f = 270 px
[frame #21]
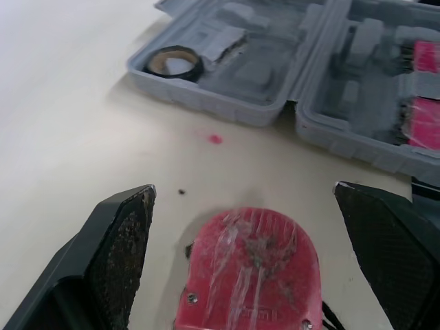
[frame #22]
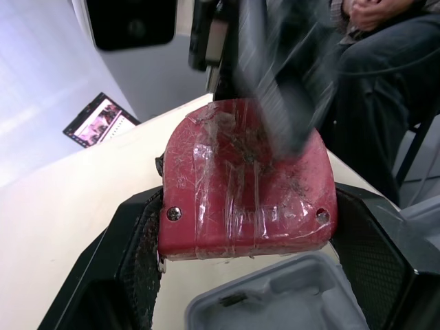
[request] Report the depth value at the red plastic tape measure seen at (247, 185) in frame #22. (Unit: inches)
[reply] about 3.4 inches
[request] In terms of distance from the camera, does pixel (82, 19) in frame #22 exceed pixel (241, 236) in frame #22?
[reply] yes
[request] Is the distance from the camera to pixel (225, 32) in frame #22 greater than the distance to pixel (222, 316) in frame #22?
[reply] no
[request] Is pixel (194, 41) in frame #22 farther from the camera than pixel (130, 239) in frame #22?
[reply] yes
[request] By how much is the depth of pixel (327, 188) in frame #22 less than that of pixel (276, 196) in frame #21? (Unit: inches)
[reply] 2.6 inches
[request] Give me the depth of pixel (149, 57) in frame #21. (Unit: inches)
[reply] about 8.0 inches
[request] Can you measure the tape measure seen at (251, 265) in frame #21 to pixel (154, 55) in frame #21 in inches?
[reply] about 6.7 inches
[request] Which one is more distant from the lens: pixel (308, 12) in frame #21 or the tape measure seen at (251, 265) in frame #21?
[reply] pixel (308, 12) in frame #21
